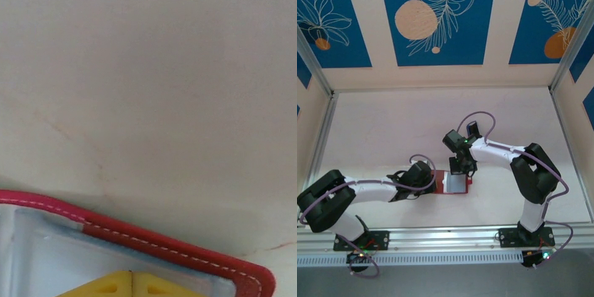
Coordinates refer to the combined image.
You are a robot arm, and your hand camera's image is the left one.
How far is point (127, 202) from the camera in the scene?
0.105 metres

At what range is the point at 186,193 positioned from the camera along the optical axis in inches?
4.07

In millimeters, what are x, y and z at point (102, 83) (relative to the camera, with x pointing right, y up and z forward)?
(-13, 19, 95)

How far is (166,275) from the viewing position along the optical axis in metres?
0.104

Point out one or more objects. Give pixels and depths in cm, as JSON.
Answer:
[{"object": "card holder", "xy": [115, 249], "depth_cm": 10.4}]

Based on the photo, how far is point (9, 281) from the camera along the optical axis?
11.0cm

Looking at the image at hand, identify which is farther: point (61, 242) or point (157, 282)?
point (61, 242)

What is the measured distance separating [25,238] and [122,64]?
0.064m

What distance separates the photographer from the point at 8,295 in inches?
4.41

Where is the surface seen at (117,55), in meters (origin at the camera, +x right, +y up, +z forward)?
(-0.009, 0.026, 0.093)

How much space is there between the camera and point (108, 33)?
0.092 m

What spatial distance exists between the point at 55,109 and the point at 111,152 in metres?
0.021

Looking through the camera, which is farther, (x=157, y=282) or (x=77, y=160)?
(x=77, y=160)

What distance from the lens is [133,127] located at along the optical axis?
0.323 feet

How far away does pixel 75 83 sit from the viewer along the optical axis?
0.314 feet

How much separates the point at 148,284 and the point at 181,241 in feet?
0.094

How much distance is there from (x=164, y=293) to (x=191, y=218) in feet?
0.107
